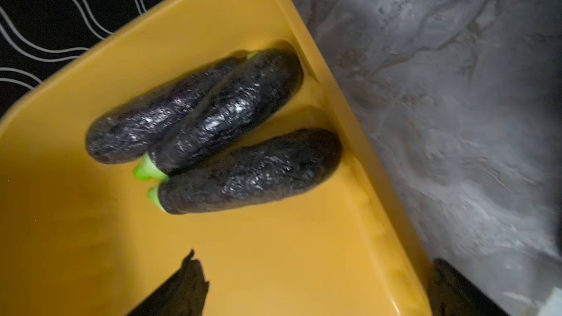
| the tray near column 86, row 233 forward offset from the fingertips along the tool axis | 7.9 centimetres |
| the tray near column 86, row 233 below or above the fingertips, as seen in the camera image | Above |
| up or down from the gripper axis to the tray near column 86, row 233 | Down |
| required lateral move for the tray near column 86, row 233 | Left |
